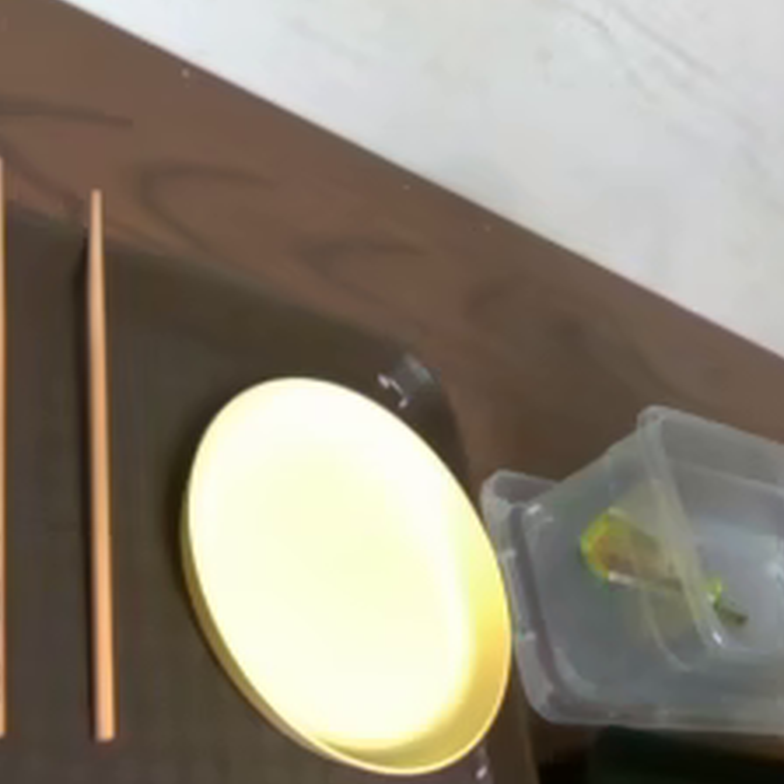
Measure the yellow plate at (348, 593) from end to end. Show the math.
Actual span ~ 18.4 cm
Endpoints: (248, 390), (436, 766)
Span in the image = sqrt((436 - 248)**2 + (766 - 390)**2) = 420 px
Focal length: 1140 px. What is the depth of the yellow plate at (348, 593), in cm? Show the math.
Distance = focal length * actual span / span in the image = 1140 * 18.4 / 420 = 49.9 cm
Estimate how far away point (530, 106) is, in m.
0.675
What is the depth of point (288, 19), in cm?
59.8
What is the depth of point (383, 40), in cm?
61.7
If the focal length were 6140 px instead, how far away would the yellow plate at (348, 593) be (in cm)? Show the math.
Distance = focal length * actual span / span in the image = 6140 * 18.4 / 420 = 269.0 cm
